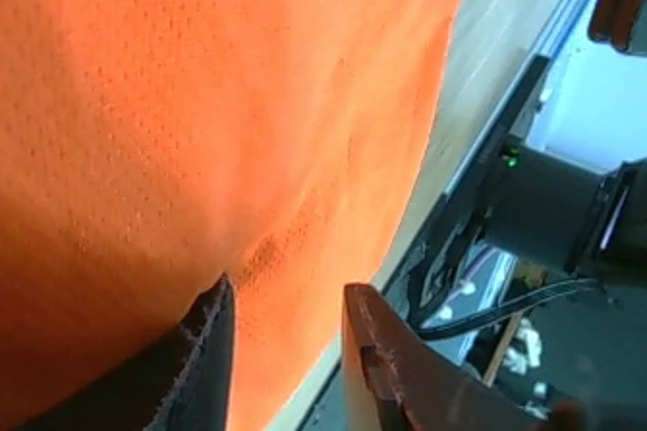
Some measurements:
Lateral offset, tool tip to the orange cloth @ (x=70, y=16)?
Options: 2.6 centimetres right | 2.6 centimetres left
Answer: 2.6 centimetres left
